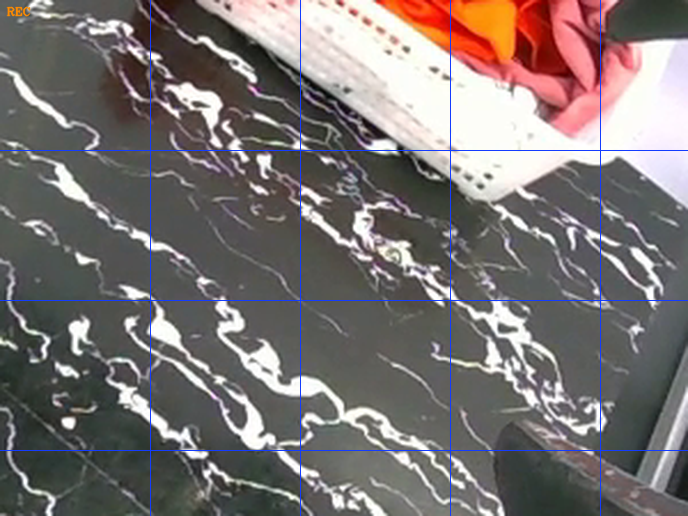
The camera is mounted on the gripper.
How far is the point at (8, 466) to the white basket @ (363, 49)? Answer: 0.353 metres
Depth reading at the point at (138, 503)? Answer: 0.432 metres
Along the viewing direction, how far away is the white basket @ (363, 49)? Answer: 0.608 metres
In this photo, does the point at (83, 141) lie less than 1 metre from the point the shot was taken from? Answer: yes
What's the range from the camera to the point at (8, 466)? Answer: 0.414 metres
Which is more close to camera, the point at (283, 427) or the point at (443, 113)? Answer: the point at (283, 427)
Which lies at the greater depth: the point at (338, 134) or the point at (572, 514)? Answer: the point at (338, 134)
